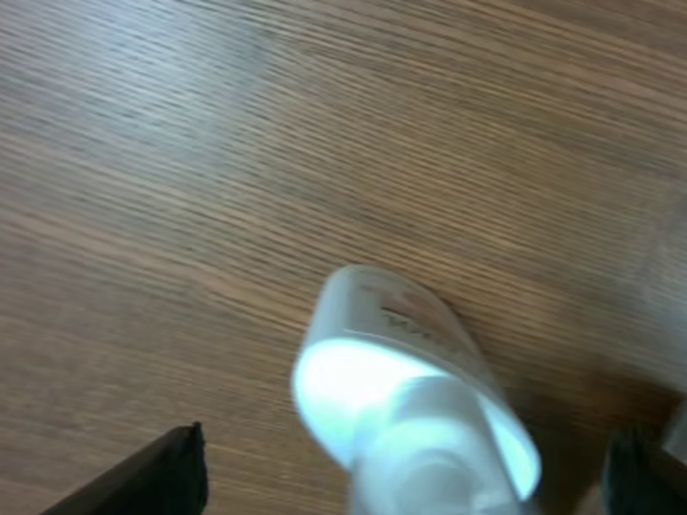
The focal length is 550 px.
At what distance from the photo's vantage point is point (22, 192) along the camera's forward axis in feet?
0.713

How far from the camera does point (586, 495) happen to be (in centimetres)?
22.3

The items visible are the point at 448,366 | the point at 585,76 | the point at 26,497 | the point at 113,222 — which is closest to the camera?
the point at 448,366

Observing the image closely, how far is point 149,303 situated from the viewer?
0.728 ft

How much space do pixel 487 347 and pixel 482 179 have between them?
6.7 cm

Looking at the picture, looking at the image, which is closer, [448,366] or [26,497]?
[448,366]

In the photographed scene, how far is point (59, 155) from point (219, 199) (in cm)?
6.0

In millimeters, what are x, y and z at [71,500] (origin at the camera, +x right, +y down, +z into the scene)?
(-33, 30, 72)

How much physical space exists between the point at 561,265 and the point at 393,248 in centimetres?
6.7

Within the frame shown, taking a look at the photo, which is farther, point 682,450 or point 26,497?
point 26,497

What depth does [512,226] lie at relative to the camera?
0.206 m

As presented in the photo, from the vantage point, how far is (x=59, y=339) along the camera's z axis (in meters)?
0.226

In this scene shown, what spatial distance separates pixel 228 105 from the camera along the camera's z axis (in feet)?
0.678

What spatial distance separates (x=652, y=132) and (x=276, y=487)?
207 mm

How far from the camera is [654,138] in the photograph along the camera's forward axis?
196 millimetres

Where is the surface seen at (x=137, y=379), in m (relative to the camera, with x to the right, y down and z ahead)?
(-0.081, 0.049, 0.227)

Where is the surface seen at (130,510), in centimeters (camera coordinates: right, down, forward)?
(-2.8, 3.3, 7.5)

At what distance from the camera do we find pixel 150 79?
0.207 m

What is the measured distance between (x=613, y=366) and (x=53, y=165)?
0.758 feet

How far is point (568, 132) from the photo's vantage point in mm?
199

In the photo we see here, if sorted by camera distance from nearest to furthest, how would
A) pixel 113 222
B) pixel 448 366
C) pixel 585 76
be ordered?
pixel 448 366, pixel 585 76, pixel 113 222

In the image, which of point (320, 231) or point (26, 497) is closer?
point (320, 231)

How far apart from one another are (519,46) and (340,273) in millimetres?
107
